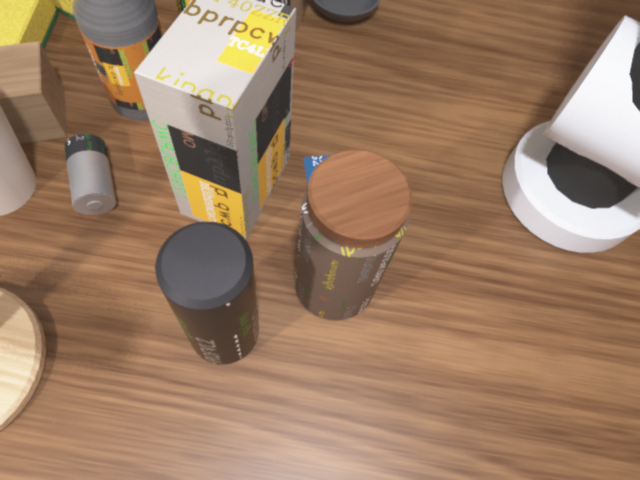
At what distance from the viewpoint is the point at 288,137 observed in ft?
1.434

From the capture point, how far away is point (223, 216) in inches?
16.09

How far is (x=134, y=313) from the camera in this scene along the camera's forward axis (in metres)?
0.396

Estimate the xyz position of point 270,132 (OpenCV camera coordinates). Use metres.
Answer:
(-0.037, -0.080, 0.378)

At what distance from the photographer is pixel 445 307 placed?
0.419 m

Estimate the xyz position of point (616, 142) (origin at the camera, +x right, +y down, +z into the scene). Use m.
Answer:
(0.208, -0.068, 0.357)

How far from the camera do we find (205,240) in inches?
11.07

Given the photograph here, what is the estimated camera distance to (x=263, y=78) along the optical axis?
0.316 meters

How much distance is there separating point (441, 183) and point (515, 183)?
6.5 cm

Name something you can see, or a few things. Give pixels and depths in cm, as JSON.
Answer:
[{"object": "box", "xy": [223, 106], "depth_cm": 28.6}, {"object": "battery", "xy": [89, 175], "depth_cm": 41.0}]

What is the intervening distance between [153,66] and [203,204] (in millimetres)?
132

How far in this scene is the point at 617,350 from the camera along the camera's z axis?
414 millimetres

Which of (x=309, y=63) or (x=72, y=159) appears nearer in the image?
(x=72, y=159)

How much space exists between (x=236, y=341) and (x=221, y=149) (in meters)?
0.126

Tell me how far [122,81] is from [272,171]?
0.492 feet

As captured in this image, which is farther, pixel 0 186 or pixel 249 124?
pixel 0 186

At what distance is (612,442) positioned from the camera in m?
0.381

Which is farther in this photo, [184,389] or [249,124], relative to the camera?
[184,389]
